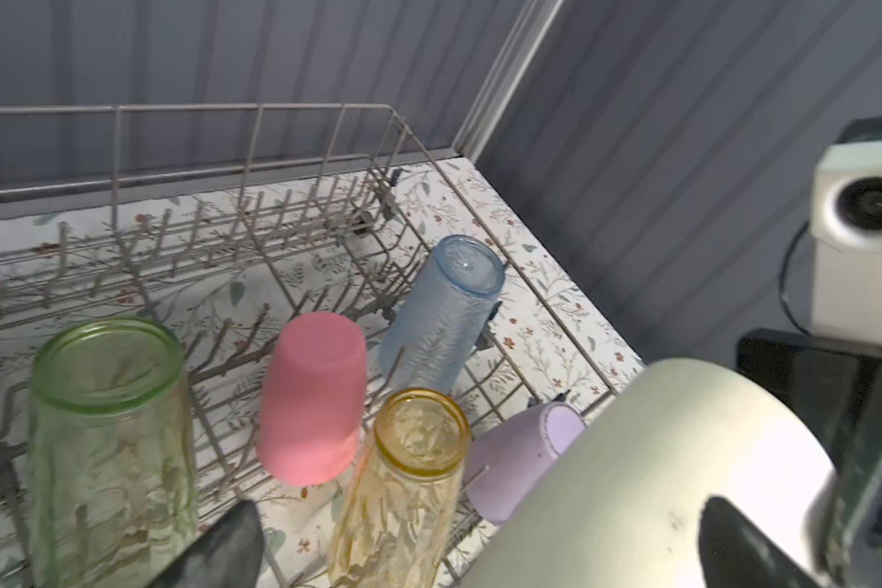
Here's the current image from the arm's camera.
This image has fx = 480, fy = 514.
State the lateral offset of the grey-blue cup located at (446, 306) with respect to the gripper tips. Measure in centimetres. 2.4 centimetres left
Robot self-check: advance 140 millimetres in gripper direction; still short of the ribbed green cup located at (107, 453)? no
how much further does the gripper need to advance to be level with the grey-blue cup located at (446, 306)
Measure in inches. about 10.8 inches
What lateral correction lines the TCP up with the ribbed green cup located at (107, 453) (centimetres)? 17.3 centimetres left
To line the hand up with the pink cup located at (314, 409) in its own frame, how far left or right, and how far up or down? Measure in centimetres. 11.0 centimetres left; 14.8 centimetres down
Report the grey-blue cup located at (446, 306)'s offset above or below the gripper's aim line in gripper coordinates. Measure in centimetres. 12.7 centimetres down
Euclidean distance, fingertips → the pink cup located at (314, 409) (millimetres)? about 263 millimetres
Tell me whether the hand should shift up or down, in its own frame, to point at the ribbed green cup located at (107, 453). down
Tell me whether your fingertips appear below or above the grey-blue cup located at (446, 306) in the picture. below
